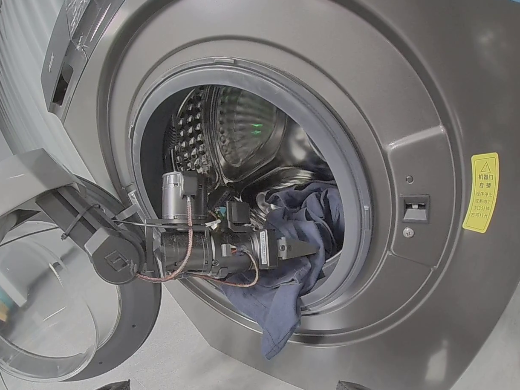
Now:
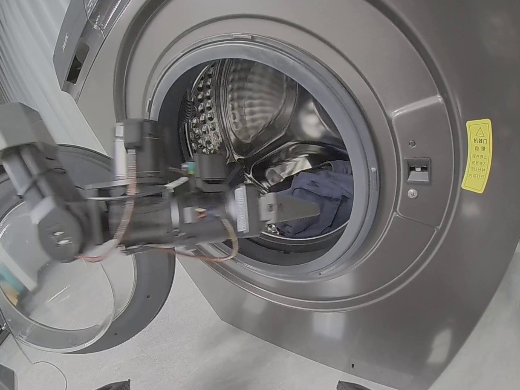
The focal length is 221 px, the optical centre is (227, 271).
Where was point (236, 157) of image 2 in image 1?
[226, 181]
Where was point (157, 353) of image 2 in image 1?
[145, 379]
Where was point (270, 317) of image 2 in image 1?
[260, 345]
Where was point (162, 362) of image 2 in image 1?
[150, 389]
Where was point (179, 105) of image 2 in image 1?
[164, 130]
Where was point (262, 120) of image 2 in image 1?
[252, 144]
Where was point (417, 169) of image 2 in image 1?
[413, 207]
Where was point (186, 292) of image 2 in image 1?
[174, 317]
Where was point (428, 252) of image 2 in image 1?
[423, 291]
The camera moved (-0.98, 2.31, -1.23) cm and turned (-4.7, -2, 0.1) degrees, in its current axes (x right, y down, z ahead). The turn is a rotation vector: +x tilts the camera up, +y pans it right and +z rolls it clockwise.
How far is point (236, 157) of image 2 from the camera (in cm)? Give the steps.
Match in image 1: (226, 181)
Lens distortion: too large to triangulate
Depth ≈ 57.6 cm
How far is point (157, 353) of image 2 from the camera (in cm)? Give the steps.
Match in image 1: (145, 379)
Lens distortion: too large to triangulate
Depth ≈ 76.9 cm
